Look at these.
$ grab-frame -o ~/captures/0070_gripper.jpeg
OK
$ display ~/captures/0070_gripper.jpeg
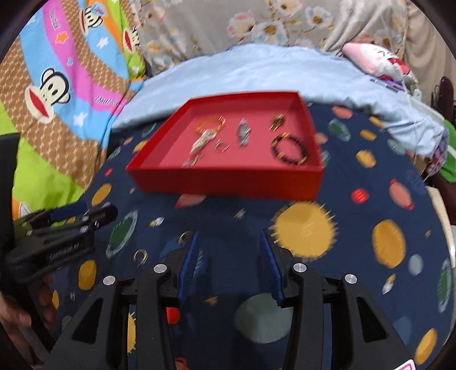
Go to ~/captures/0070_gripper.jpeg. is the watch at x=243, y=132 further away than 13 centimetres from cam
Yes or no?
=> Yes
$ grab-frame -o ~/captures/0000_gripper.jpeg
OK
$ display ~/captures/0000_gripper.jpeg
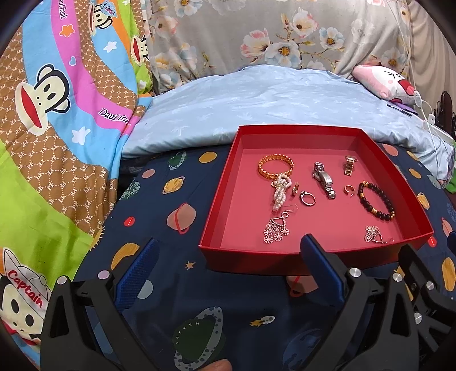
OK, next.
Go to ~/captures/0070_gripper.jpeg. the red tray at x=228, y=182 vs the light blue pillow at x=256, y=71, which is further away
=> light blue pillow
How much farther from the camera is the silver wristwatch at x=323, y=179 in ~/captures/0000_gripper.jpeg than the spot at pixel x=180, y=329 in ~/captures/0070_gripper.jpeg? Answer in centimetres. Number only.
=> 9.7
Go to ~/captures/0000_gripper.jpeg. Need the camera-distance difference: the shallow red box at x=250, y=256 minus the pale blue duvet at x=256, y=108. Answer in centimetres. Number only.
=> -28.1
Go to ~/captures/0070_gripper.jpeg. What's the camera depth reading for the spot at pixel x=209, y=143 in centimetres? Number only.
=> 29.7
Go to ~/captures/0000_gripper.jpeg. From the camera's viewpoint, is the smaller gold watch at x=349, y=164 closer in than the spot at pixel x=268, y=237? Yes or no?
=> No
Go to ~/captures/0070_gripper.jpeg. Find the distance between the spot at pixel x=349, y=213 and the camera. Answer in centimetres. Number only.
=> 16.4
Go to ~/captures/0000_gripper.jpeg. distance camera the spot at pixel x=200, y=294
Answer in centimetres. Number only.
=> 14.2
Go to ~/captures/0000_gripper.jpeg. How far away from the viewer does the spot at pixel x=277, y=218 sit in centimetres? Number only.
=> 19.6
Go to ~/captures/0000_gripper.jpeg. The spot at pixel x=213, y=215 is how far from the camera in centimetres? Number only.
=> 16.0
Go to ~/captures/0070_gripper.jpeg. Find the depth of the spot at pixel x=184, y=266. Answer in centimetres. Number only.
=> 8.2
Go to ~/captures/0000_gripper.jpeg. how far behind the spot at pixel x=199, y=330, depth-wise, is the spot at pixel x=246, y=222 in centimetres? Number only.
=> 8.6
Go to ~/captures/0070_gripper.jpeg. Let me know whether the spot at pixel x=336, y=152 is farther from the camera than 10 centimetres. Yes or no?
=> Yes
